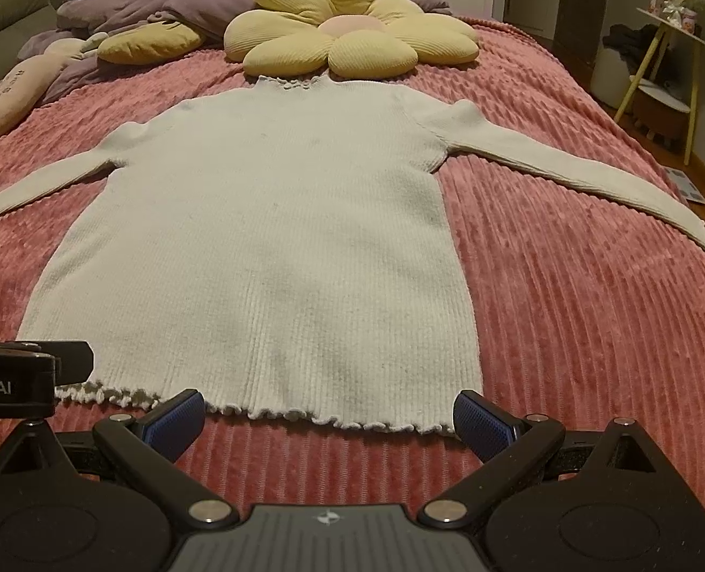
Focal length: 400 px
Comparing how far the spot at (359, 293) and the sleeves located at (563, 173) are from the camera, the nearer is the spot at (359, 293).
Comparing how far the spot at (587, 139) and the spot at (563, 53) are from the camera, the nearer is the spot at (587, 139).
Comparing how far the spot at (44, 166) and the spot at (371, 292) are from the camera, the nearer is the spot at (371, 292).
